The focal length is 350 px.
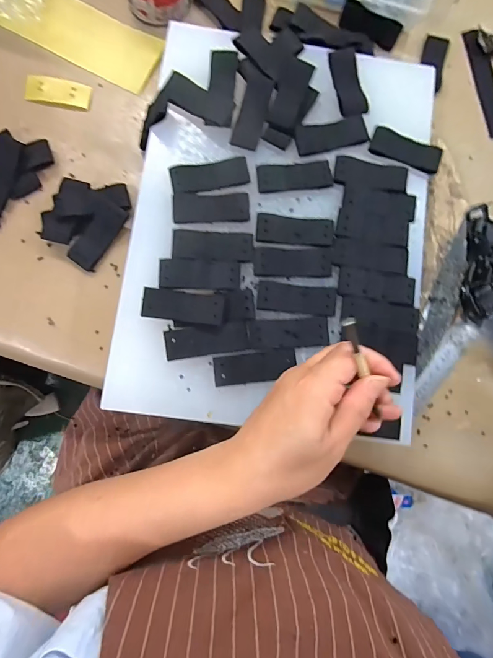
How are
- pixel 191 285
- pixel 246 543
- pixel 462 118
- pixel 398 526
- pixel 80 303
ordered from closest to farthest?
pixel 246 543 → pixel 191 285 → pixel 80 303 → pixel 462 118 → pixel 398 526

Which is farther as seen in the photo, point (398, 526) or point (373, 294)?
point (398, 526)

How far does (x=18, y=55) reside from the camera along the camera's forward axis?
349mm

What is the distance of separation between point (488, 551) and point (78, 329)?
1.23 metres

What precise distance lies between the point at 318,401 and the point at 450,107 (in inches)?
14.88

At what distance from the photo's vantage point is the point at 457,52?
0.39 metres

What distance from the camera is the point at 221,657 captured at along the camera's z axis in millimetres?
169

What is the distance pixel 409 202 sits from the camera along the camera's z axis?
314 millimetres

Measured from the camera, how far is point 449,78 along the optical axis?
38.4 centimetres

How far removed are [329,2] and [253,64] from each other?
0.483 feet

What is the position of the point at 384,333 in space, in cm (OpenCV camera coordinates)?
(11.6, 0.3, 29.4)

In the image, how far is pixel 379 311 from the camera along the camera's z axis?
298mm

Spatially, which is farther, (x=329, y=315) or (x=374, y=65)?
(x=374, y=65)

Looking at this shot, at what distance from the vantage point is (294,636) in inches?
7.15

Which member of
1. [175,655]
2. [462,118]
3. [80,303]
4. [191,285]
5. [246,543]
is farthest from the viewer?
[462,118]

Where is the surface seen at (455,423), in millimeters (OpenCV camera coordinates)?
(198, 89, 330)

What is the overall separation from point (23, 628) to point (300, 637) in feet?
0.49

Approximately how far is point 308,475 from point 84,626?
14.2cm

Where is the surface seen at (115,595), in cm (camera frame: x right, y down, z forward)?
(-7.7, 15.6, 20.4)

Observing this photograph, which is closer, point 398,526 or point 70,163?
point 70,163

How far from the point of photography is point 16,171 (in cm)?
32.2

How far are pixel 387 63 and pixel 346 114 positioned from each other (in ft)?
0.24

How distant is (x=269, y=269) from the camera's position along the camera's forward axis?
29.7 centimetres
